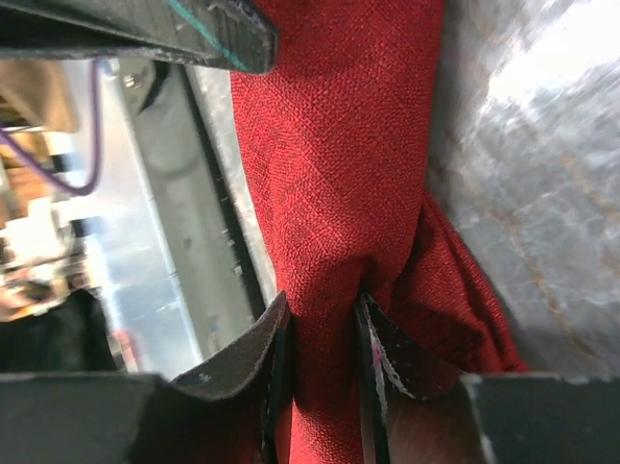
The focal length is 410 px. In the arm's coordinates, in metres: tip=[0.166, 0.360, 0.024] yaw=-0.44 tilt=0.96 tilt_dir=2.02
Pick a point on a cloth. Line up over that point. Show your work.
Cloth: pixel (332, 126)
Where the gripper would land: (360, 288)
Error right in the image ~ 0.022 m, after correcting for the viewing angle (in raw pixels, the point is left of the landing spot)
Error up in the image ~ 0.062 m
Image right, in the arm's axes = (cos(yaw), sin(yaw)) = (cos(-0.44), sin(-0.44)) = (0.905, -0.426)
Image up, in the arm's axes = (-sin(yaw), cos(yaw)) = (0.426, 0.905)
Move = error right * image right + error up * image up = 0.022 * (0.905, -0.426) + 0.062 * (0.426, 0.905) = (0.046, 0.047) m
New position = tip + move = (0.166, 0.360) + (0.046, 0.047) = (0.212, 0.407) m
Distance to move = sqrt(0.046**2 + 0.047**2) = 0.066 m
Lined up to begin with (within 0.02 m)? 0.066 >= 0.02, so no
